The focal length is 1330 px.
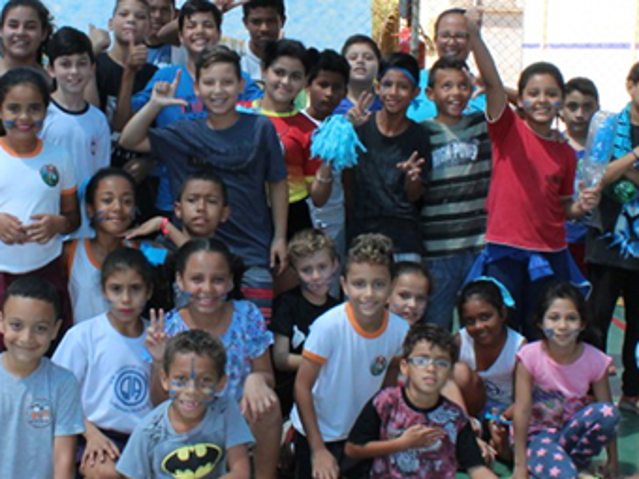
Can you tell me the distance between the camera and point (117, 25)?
5240 millimetres

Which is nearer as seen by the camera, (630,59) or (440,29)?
(440,29)

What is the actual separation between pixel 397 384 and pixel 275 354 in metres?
0.47

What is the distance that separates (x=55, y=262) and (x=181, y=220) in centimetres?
48

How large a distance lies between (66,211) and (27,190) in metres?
0.17

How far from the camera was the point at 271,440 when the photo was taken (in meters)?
4.35

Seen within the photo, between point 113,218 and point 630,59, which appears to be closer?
point 113,218

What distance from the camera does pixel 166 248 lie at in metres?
4.63

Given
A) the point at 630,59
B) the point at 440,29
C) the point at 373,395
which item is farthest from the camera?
the point at 630,59

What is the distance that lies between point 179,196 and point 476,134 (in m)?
1.28

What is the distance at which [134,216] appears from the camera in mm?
4589

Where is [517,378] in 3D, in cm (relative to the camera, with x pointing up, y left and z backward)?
(-50, -71, -497)

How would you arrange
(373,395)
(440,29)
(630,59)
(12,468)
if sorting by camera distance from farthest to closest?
1. (630,59)
2. (440,29)
3. (373,395)
4. (12,468)

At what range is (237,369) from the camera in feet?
14.1

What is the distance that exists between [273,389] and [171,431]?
1.87 feet

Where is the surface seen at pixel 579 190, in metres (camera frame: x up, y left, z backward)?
(0.21, -1.08, -5.71)

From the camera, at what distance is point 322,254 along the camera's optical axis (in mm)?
4789

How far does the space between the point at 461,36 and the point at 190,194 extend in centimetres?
204

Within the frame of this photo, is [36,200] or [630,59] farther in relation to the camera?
[630,59]

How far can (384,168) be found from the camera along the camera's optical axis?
514 cm

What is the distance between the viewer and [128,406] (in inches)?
167

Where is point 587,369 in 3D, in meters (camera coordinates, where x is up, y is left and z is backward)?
(-0.47, -0.98, -5.06)

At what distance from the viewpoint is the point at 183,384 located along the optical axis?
12.5ft
